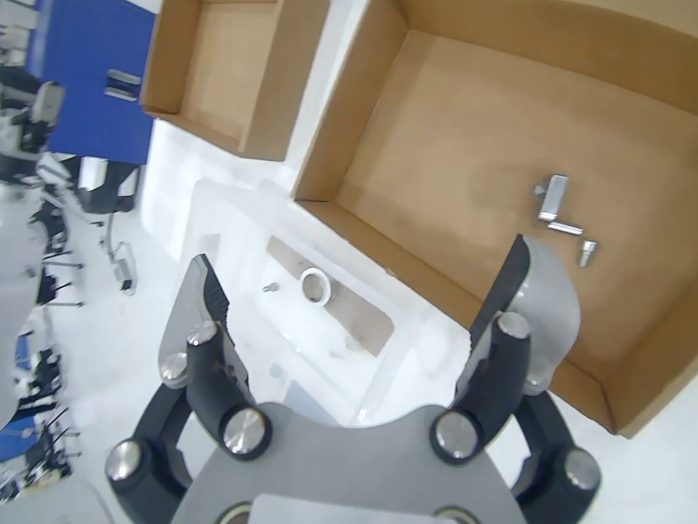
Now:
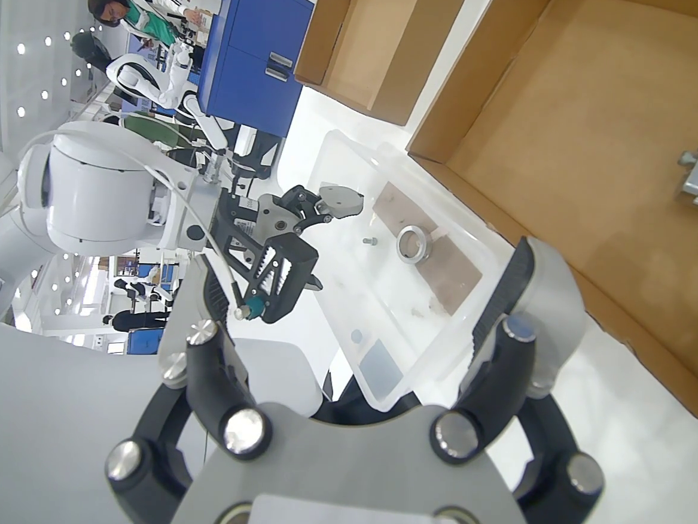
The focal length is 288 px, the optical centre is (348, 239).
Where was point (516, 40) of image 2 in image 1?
[379, 79]
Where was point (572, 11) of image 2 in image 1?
[424, 51]
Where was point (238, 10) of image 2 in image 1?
[61, 22]
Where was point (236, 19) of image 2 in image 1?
[59, 33]
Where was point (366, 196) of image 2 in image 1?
[257, 239]
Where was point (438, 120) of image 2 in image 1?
[319, 162]
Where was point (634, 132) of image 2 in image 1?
[492, 166]
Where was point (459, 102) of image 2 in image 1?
[336, 142]
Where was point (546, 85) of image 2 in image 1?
[412, 123]
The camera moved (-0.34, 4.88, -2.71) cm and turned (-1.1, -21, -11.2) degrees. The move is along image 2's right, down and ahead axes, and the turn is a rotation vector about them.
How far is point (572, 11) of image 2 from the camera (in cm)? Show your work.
In image 1: (424, 51)
Lens distortion: too large to triangulate
Depth ≈ 24.9 cm
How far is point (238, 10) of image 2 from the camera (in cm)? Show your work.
In image 1: (61, 22)
Lens distortion: too large to triangulate
Depth ≈ 116.1 cm
